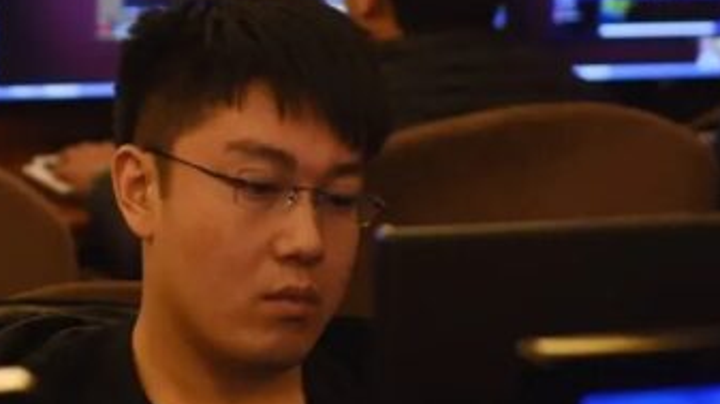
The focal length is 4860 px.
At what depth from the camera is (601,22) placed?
8552 mm

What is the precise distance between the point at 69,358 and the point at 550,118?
239 cm

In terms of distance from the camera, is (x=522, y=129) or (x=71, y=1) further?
(x=71, y=1)

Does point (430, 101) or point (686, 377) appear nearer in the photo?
point (686, 377)

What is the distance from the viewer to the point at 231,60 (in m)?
3.28

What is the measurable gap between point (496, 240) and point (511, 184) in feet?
10.3

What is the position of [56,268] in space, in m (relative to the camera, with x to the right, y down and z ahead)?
(-0.32, 0.07, 5.16)

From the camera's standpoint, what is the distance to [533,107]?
5.62 meters

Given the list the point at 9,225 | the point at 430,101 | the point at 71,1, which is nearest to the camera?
the point at 9,225

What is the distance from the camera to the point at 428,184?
17.8 feet

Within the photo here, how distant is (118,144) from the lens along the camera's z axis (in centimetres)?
345

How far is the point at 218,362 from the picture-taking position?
10.3 feet

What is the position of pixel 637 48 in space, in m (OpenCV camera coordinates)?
(0.49, -0.27, 8.62)

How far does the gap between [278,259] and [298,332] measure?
0.05 m

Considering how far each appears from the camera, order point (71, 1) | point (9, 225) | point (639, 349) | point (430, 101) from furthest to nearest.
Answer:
point (71, 1)
point (430, 101)
point (9, 225)
point (639, 349)

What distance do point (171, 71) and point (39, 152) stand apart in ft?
15.7

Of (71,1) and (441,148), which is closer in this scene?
(441,148)

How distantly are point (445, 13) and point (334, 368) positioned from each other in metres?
3.40

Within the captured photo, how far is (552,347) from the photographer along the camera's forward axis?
7.05 feet

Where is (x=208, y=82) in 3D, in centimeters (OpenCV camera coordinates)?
(-10, -8, 328)

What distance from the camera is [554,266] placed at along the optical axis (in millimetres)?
2460

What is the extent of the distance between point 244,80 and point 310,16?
96 mm

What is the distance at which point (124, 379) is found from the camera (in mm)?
3219
